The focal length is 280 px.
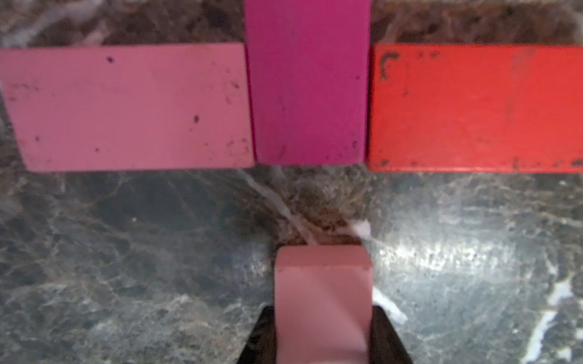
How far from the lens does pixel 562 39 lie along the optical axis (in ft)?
0.22

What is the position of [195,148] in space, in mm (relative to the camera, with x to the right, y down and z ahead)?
(-24, -8, 75)

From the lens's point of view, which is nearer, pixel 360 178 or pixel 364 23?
pixel 364 23

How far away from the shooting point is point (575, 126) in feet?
0.20

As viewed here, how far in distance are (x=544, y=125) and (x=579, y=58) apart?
16 millimetres

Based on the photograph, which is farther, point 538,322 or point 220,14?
point 538,322

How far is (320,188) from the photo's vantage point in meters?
0.09

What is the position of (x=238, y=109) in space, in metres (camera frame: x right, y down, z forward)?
(-0.013, -0.017, 0.070)

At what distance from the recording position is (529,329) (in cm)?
10.0

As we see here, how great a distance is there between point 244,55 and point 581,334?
0.15 metres

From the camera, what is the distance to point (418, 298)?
0.10 m

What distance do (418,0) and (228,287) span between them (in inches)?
4.18

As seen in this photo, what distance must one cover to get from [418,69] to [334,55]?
2.0cm

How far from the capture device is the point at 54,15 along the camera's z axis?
8.2cm

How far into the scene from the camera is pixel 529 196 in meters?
0.08

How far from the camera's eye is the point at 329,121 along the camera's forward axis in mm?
69

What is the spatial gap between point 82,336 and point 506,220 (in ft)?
0.53

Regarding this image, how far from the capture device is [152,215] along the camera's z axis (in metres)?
0.10

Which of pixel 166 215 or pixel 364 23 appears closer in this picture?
pixel 364 23

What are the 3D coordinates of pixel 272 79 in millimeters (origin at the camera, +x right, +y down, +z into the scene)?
(-4, -23, 67)
